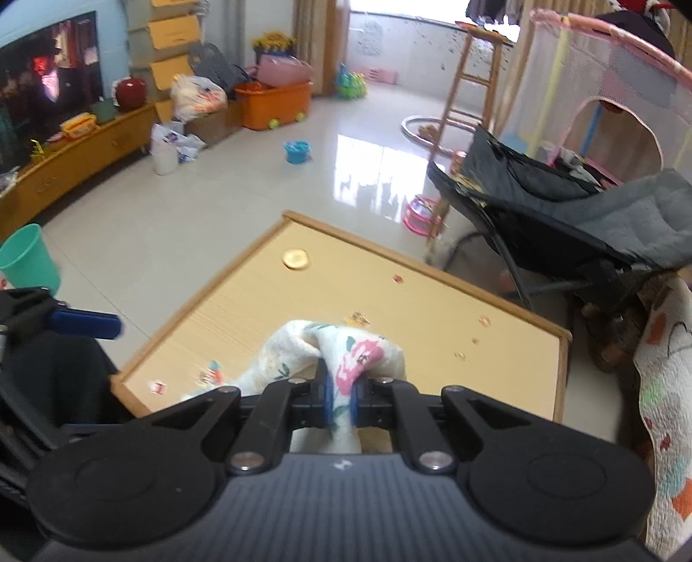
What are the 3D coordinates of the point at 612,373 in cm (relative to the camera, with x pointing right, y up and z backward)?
(104.1, -32.1, -88.0)

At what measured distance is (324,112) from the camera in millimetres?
2346

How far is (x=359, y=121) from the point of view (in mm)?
2265

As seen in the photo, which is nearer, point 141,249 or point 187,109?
point 141,249

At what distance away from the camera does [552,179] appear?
34.57 inches

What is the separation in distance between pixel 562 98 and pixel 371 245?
1.107 meters

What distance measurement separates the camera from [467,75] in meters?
1.419

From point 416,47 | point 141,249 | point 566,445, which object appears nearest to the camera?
point 566,445

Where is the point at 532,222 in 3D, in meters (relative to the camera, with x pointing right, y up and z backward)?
(0.413, 0.146, -0.599)

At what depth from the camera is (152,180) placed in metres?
1.437

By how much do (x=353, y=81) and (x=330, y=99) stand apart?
30.1 cm

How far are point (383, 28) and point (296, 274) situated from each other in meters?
4.361

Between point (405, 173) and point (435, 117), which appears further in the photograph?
point (435, 117)

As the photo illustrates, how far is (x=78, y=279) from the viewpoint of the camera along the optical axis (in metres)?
0.943

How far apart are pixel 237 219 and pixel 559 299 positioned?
1.395m

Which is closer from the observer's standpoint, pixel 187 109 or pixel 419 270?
pixel 419 270

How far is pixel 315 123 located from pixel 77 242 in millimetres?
1769

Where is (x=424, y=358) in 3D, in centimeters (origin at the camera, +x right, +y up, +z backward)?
(9.7, -8.0, -36.4)

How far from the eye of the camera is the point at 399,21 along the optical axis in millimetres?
2983

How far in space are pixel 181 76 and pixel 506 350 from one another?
207.7 cm

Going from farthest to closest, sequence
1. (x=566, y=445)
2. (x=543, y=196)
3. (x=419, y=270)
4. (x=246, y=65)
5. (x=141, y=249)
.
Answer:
1. (x=246, y=65)
2. (x=141, y=249)
3. (x=543, y=196)
4. (x=419, y=270)
5. (x=566, y=445)

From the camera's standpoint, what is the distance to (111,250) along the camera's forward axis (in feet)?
3.501

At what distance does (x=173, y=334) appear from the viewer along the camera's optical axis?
0.352 metres
